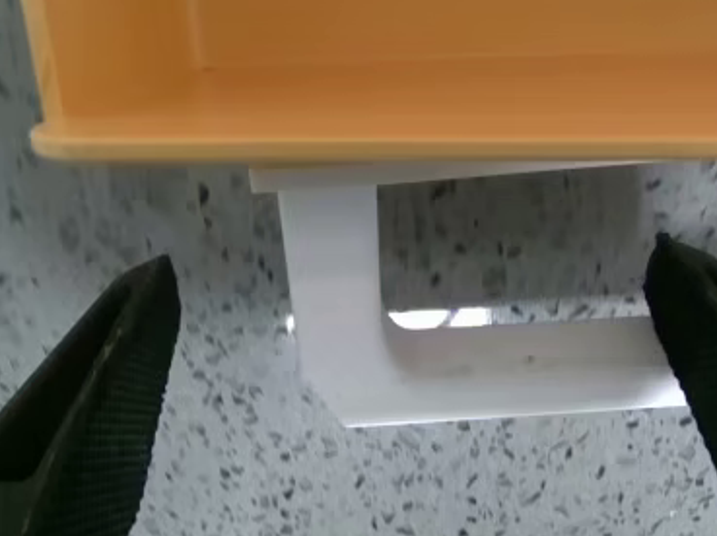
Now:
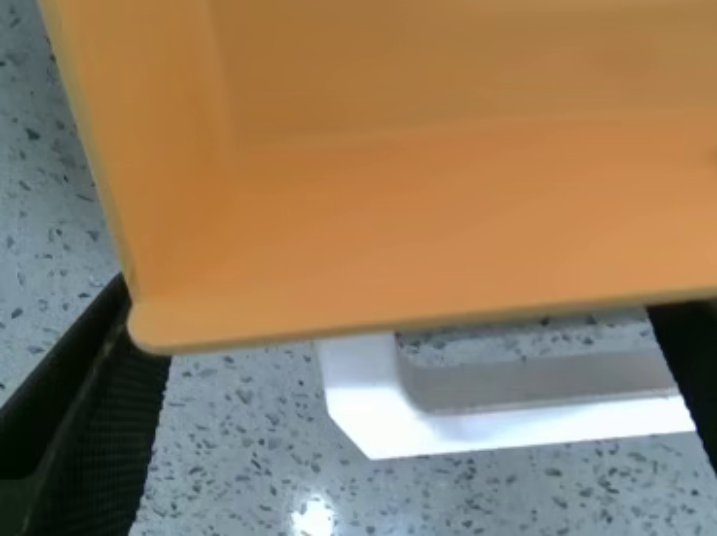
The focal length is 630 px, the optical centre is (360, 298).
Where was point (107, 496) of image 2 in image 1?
on the gripper
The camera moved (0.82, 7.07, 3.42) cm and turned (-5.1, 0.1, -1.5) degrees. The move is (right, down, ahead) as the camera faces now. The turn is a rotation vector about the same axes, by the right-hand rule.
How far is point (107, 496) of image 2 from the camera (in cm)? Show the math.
Match in image 1: it moves with the camera, so can't triangulate
Estimated depth ≈ 8.5 cm
